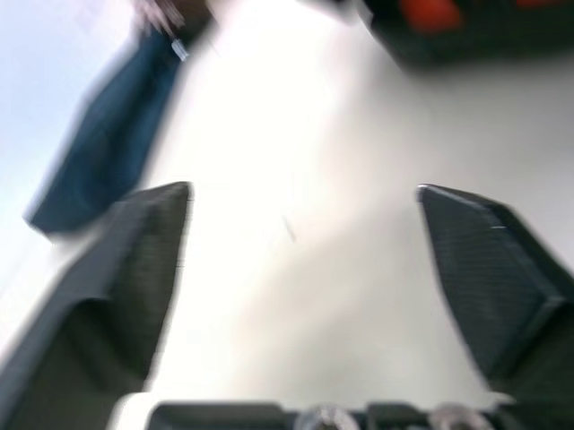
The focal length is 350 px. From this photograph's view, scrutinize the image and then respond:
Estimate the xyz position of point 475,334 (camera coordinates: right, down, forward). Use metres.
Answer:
(0.039, 0.025, 0.072)

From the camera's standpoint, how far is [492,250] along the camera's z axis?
2.61 inches

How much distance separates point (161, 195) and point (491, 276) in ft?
0.23

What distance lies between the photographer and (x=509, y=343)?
0.205 ft

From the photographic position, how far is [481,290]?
0.229 feet

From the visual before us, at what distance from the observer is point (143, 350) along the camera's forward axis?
6.8 cm

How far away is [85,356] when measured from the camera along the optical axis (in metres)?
0.06

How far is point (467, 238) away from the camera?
75 mm

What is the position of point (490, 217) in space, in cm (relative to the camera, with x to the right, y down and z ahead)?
(4.0, 0.1, 6.8)

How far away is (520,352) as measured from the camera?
61mm

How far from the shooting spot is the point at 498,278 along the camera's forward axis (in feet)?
0.21

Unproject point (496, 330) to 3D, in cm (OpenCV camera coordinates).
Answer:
(3.9, 2.2, 6.6)

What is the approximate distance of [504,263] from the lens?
0.06m

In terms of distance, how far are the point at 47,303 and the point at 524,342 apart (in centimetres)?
8.1
